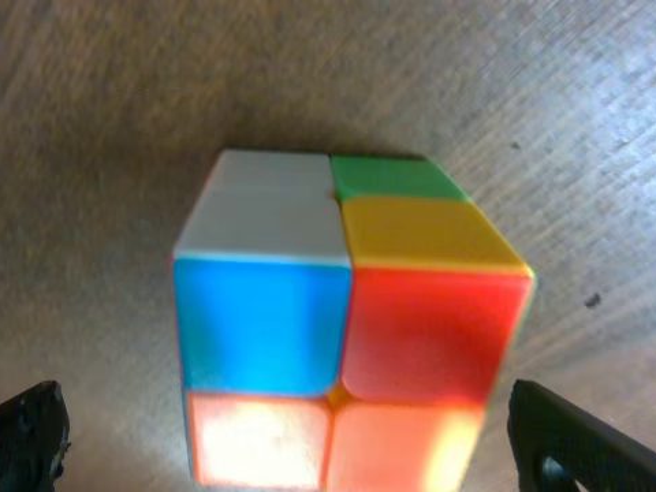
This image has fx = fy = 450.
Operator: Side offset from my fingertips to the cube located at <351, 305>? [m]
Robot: 0.011 right
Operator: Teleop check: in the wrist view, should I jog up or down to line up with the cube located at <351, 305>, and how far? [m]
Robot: 0.038 up
